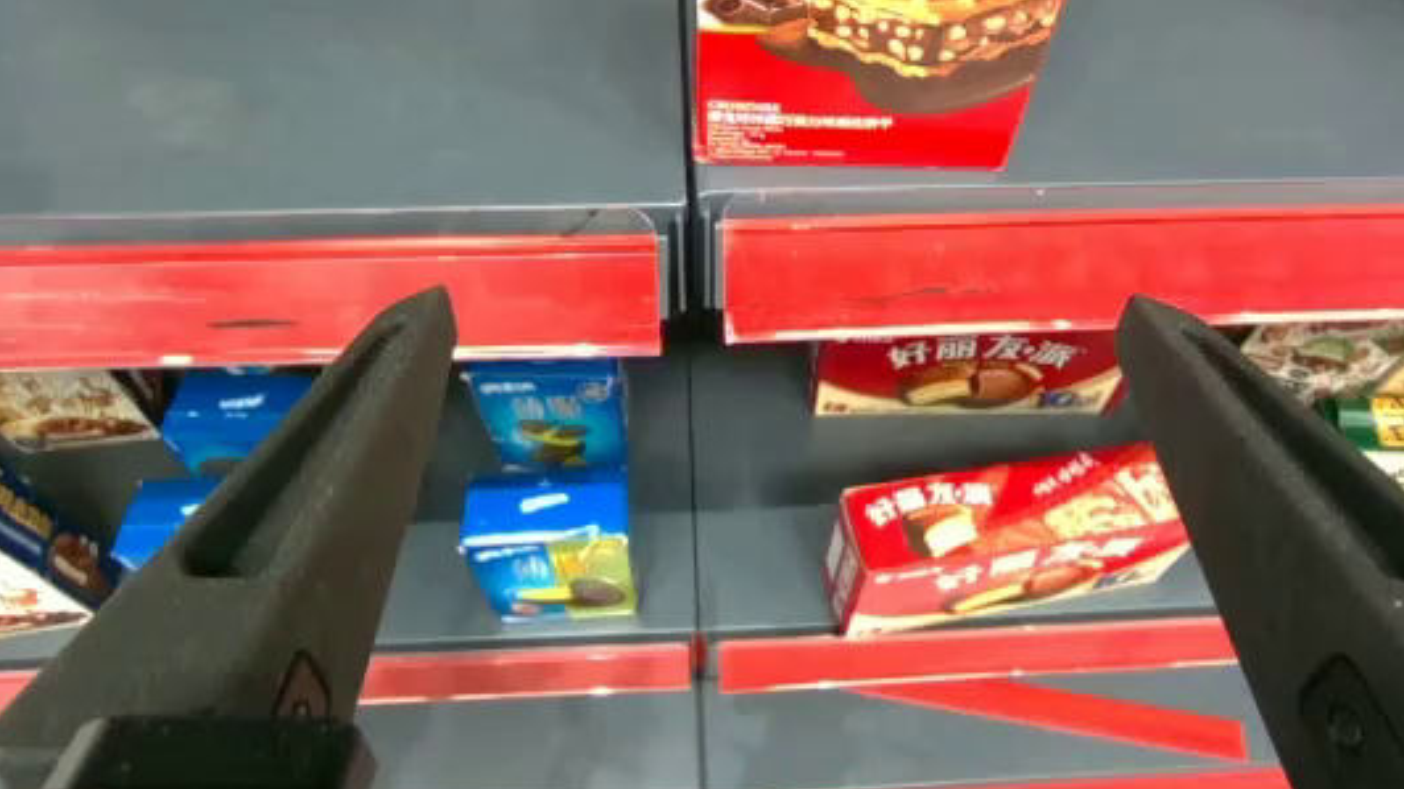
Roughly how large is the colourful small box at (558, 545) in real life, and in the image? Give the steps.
Actual size ~ 9.5 cm
Opposite edges: (463, 551), (626, 542)
Apparent size = sqrt((626 - 463)**2 + (551 - 542)**2) = 163 px
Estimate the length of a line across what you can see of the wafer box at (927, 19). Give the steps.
Actual size ~ 9.6 cm
Opposite edges: (698, 19), (1059, 19)
Apparent size = 1059 - 698 = 361 px
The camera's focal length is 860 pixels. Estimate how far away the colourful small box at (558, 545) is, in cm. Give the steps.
Distance from the camera = focal length * actual size / apparent size = 860 * 9.5 / 163 = 50.1 cm
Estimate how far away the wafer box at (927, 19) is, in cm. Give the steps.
Distance from the camera = focal length * actual size / apparent size = 860 * 9.6 / 361 = 22.9 cm
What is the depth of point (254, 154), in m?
0.274
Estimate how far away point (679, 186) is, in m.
0.269
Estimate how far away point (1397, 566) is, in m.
0.081
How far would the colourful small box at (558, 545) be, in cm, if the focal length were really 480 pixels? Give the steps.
Distance from the camera = focal length * actual size / apparent size = 480 * 9.5 / 163 = 28.0 cm
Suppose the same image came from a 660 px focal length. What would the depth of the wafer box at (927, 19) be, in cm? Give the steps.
Distance from the camera = focal length * actual size / apparent size = 660 * 9.6 / 361 = 17.6 cm
